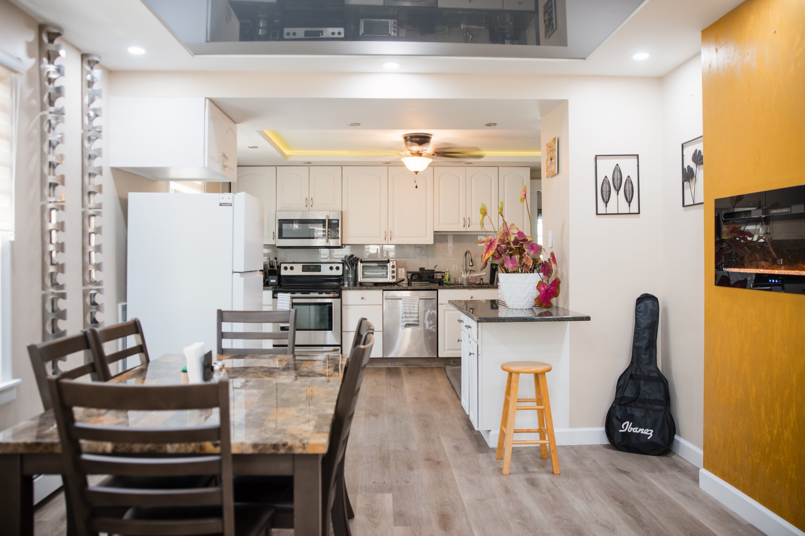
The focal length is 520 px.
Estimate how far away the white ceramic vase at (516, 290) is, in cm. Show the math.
Opposite edges: (498, 292), (538, 292)
Actual size: about 26.2 cm
Size in the image = 538 - 498 = 40 px
Distance from the camera = focal length * actual size / size in the image = 520 * 26.2 / 40 = 340.6 cm
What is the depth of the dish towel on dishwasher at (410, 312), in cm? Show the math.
Opposite edges: (410, 297), (410, 327)
Actual size: about 33.3 cm
Size in the image = 327 - 297 = 30 px
Distance from the camera = focal length * actual size / size in the image = 520 * 33.3 / 30 = 577.2 cm
